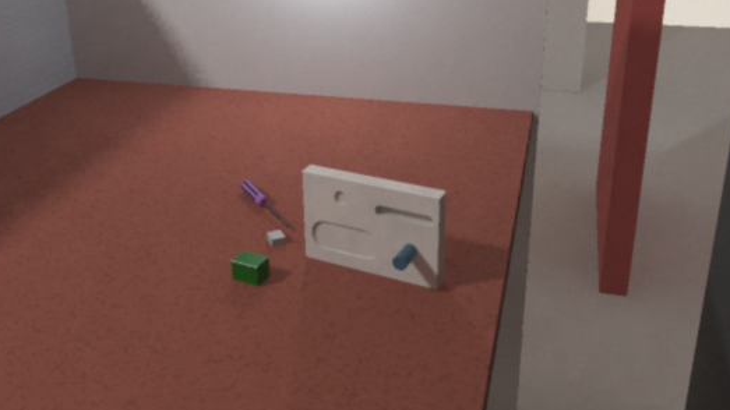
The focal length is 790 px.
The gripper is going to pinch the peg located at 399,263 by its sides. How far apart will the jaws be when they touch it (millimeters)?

18 mm

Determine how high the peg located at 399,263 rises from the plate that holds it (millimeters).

33 mm

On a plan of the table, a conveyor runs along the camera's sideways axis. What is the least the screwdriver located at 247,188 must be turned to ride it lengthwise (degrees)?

60 deg

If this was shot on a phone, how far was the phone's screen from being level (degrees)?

63 deg

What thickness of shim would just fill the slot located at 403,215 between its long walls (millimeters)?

14 mm

